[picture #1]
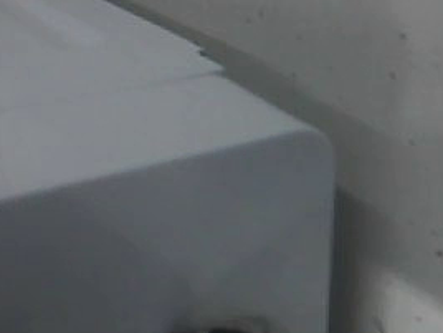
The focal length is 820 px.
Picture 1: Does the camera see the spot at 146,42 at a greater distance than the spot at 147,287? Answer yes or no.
Yes.

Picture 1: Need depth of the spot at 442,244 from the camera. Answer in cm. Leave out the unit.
13.9

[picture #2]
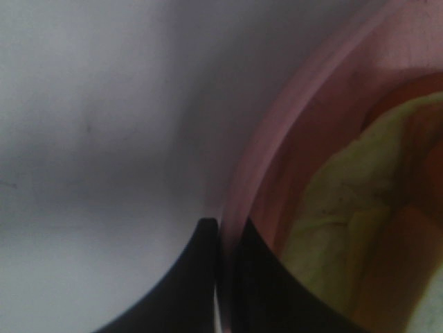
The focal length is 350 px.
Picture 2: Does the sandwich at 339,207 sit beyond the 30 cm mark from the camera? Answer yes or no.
No.

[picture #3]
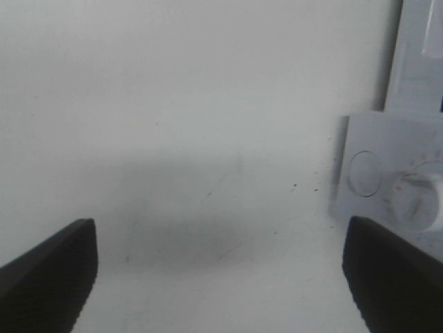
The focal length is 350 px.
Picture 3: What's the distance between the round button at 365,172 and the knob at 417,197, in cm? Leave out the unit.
7.0

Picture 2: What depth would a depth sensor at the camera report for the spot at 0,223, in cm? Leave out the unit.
11.8

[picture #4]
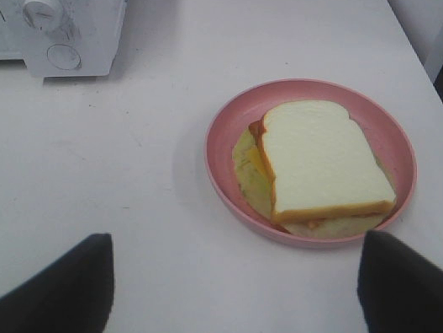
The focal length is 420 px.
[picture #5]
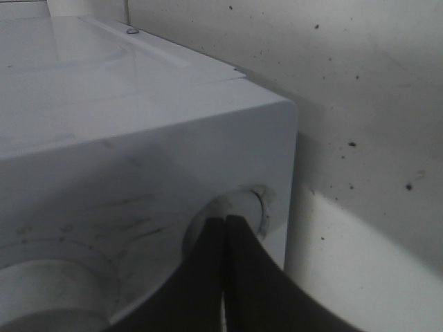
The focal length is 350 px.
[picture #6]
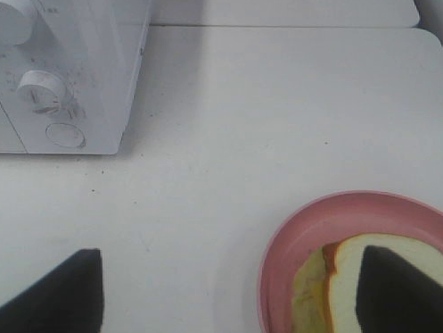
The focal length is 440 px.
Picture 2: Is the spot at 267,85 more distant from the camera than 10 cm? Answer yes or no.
Yes.

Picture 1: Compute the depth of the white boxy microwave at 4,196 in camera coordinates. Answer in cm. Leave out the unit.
10.3

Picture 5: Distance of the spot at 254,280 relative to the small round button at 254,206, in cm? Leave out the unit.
4.7

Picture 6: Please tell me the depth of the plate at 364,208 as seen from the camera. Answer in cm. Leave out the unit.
42.0

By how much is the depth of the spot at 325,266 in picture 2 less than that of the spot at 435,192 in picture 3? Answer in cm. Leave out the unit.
7.6

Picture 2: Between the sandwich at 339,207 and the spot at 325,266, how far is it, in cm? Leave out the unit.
2.2

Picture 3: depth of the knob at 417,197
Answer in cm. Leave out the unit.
21.5

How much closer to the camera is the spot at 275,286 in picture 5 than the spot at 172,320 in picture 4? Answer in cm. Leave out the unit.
27.4

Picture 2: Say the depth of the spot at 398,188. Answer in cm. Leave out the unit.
12.5

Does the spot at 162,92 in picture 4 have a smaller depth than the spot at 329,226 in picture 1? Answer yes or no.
No.

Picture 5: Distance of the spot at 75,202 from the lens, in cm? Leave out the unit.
8.8

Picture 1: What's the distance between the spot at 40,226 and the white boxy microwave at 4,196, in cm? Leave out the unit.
0.6

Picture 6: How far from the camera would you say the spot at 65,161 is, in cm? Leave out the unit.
47.6

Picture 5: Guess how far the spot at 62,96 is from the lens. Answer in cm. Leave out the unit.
11.2

